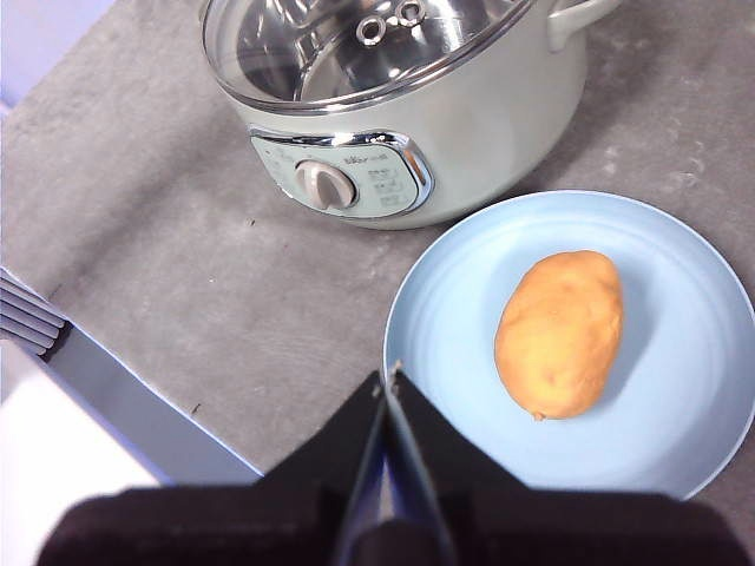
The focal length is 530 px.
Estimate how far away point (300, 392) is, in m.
0.37
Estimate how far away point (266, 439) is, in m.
0.36
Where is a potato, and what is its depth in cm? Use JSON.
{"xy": [559, 329], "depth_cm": 26.5}
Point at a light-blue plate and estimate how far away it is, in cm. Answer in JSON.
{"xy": [669, 421], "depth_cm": 28.1}
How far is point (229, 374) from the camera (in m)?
0.39
